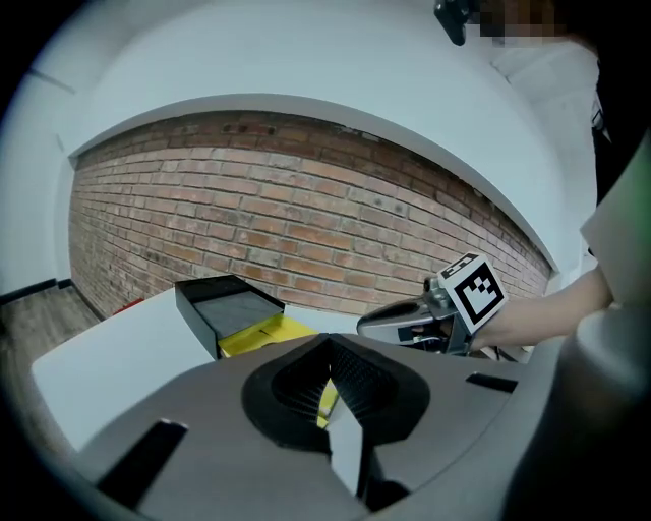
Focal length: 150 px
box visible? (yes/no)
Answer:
yes
